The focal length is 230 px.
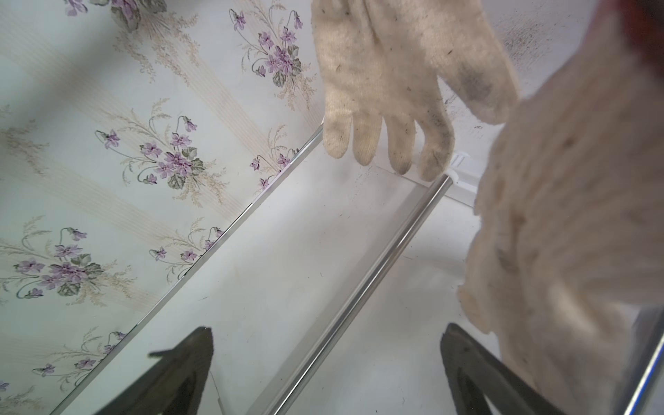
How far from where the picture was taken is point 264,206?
0.407 metres

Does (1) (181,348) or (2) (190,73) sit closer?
(1) (181,348)

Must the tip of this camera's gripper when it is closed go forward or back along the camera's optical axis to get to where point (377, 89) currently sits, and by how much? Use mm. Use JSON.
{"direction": "forward", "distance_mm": 81}

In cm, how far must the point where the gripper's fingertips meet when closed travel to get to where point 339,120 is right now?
15.5

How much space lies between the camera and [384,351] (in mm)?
219

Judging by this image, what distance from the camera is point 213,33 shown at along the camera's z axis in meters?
0.326

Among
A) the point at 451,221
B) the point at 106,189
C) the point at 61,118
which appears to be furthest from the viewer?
the point at 106,189

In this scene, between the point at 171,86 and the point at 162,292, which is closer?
the point at 171,86

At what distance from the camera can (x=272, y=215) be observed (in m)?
0.385

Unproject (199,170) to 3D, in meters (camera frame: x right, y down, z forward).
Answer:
(-0.212, -0.053, 0.386)

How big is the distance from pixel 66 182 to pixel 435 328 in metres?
0.466

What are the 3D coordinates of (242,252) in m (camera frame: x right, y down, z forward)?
(-0.136, 0.072, 0.372)

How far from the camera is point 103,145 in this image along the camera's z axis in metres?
0.308

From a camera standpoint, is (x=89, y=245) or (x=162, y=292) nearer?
(x=89, y=245)

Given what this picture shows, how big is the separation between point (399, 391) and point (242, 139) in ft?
1.281

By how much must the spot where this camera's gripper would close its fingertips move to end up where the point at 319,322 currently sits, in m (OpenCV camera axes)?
(-0.009, 0.073, 0.165)

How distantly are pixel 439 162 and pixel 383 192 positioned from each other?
0.135 meters

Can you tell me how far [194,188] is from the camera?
15.41 inches

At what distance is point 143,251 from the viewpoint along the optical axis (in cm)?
38.4

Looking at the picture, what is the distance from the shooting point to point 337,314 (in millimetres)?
249

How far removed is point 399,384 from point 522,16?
51.9 centimetres

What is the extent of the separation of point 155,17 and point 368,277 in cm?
39.0

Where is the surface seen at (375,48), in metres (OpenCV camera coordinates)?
(0.032, -0.100, 0.159)

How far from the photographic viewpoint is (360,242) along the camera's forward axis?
289mm

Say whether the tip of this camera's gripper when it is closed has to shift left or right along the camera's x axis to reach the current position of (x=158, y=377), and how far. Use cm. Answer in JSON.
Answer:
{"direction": "left", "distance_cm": 5.0}

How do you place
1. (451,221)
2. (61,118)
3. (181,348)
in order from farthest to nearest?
1. (61,118)
2. (451,221)
3. (181,348)

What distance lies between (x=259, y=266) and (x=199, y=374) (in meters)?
0.261
